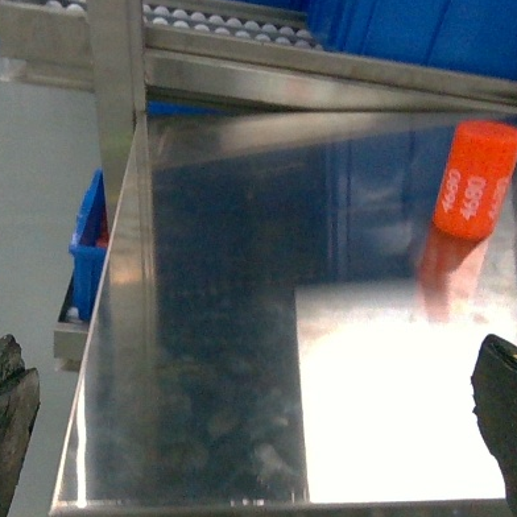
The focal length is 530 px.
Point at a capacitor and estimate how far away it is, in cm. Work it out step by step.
Position in the image: (478, 181)
Opposite edges: (445, 169), (507, 188)
Span in pixels = sqrt((507 - 445)^2 + (188 - 169)^2) = 65 px
Physical span: about 4.6 cm
Depth = focal length * physical span / span in pixels = 530 * 4.6 / 65 = 37.5 cm
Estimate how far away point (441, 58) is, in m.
0.779
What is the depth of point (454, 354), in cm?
30.6
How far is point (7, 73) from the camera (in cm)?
72.4
